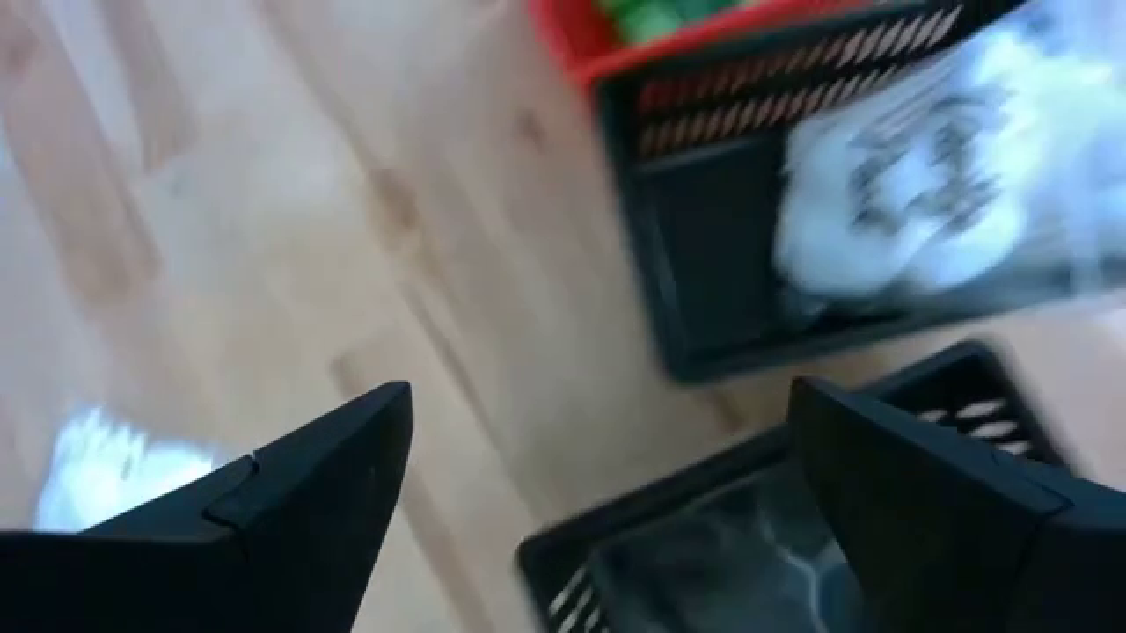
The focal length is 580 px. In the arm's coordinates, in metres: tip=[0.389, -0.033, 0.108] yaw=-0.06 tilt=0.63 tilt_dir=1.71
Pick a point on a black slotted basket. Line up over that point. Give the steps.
Black slotted basket: at (701, 113)
Going straight down, the gripper lands at: (631, 437)
Error right in the picture ≈ 0.031 m
Error up in the picture ≈ 0.121 m
Picture right, in the arm's axes = (cos(yaw), sin(yaw)) = (cos(-0.06), sin(-0.06)) = (0.998, -0.060)
Picture up, in the arm's axes = (-sin(yaw), cos(yaw)) = (0.060, 0.998)
Move = error right × picture right + error up × picture up = 0.031 × (0.998, -0.060) + 0.121 × (0.060, 0.998) = (0.038, 0.119) m
New position = tip + move = (0.389, -0.033) + (0.038, 0.119) = (0.427, 0.086) m
Length of the move = √(0.038² + 0.119²) = 0.125 m
Already lined up (within 0.02 m)? 0.125 ≥ 0.02, so no
